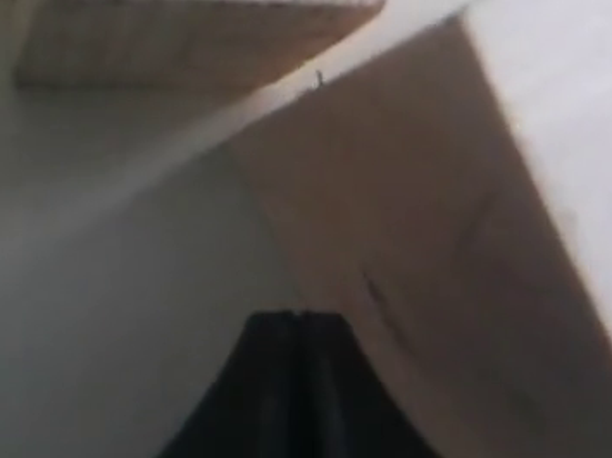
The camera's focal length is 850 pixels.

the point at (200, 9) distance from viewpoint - 11.5 cm
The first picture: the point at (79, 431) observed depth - 14.9 cm
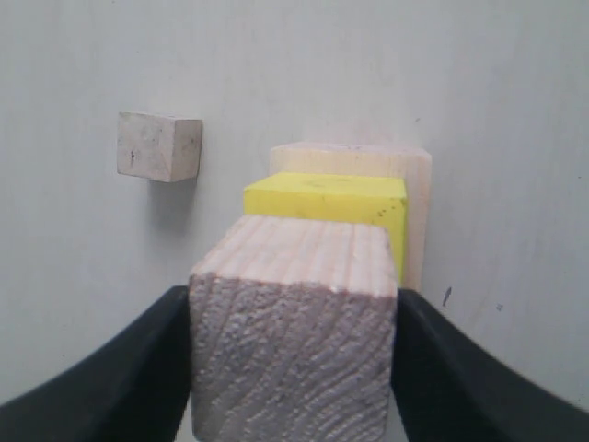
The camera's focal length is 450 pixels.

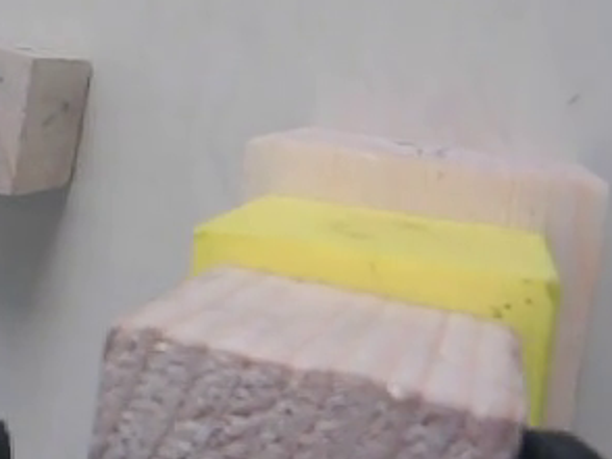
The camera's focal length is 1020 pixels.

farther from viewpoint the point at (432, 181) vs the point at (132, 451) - the point at (432, 181)
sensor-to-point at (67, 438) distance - 33.3 cm
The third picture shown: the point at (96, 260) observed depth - 32.3 cm
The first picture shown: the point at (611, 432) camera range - 10.3 cm
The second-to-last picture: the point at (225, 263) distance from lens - 10.7 cm
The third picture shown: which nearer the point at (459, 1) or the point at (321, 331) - the point at (321, 331)
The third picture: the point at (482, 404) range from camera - 11.5 cm
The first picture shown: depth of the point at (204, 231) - 16.1 cm
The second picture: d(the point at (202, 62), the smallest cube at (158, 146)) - 6.9 cm
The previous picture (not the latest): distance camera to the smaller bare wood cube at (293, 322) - 9.9 cm
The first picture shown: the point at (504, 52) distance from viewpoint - 9.4 cm
